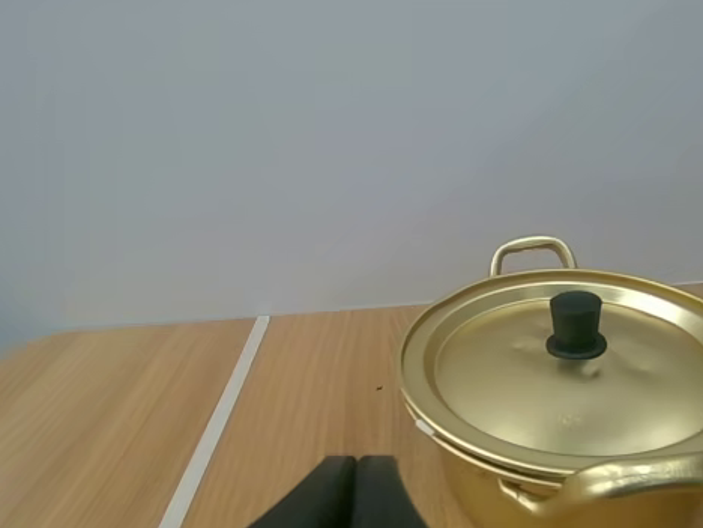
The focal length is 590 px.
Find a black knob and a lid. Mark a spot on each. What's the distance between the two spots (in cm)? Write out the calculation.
Black knob: pixel (577, 339), depth ≈ 26.4 cm
Lid: pixel (543, 372), depth ≈ 26.4 cm
Difference across the image ≈ 2.2 cm
Depth difference = 26.4 - 26.4 = 0.0 cm
Straight-line distance = √(difference across the image² + depth difference²) = √(2.2² + 0.0²) = 2.2 cm
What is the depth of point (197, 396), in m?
0.404
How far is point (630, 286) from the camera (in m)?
0.330
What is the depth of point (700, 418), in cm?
23.5
